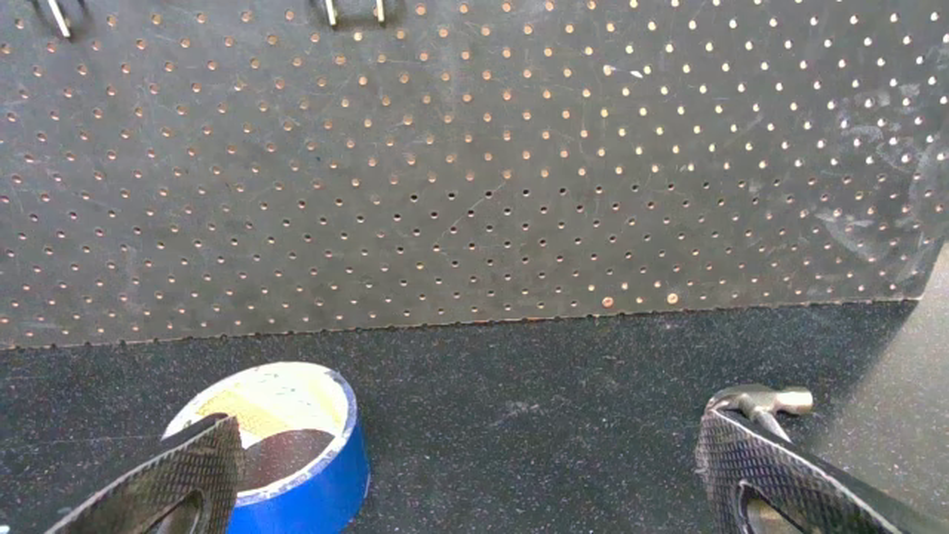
**Scanning the camera image from right to left, does the hammer @ (756, 398) show up later than the gripper?**
No

**I want to add a text label beside the hammer @ (756, 398) on its side away from the gripper. Should it go to the right or left of the hammer @ (756, 398)?**
Right

**If the tape roll @ (288, 399) were moved farther out on its current side of the gripper, which way would it go in the image, right or left?**
Left

**If this photo were cut into a left photo and a right photo, which one, left or right, would the tape roll @ (288, 399) mostly fit into?**
Left

